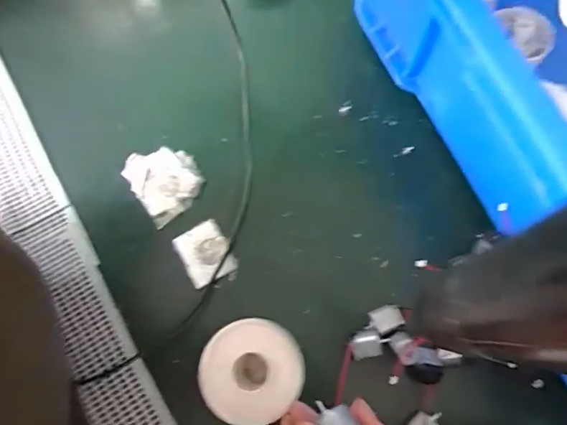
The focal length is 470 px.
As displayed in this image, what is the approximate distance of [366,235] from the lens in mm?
386

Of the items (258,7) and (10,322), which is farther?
(258,7)

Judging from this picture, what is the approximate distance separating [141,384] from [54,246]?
131 mm

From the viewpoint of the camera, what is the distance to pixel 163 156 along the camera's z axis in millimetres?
406

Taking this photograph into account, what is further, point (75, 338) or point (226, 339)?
point (75, 338)

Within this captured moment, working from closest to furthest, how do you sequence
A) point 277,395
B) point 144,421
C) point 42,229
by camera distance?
point 277,395 → point 144,421 → point 42,229

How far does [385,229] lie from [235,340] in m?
0.155

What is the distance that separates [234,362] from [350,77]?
26.3 centimetres

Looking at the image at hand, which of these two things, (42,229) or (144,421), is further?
(42,229)

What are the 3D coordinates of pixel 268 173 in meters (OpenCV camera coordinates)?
(-0.013, -0.033, 0.406)

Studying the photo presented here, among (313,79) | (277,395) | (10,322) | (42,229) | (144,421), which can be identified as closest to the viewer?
(10,322)

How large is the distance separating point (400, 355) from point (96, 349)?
0.226 meters

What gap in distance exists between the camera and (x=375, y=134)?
40.8 centimetres

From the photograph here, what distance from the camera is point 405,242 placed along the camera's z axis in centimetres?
37.9

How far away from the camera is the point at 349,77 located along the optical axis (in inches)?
16.65

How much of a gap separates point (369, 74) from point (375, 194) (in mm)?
112

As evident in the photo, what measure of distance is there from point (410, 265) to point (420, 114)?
0.132 meters

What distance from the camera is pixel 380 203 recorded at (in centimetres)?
39.1

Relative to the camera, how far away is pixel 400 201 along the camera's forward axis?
389 mm

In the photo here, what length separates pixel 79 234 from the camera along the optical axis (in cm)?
39.0

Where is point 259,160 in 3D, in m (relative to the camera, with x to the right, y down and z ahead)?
(-0.021, -0.045, 0.407)

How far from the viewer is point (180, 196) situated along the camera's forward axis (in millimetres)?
395

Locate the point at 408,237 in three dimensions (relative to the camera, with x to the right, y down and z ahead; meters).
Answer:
(0.100, 0.020, 0.379)
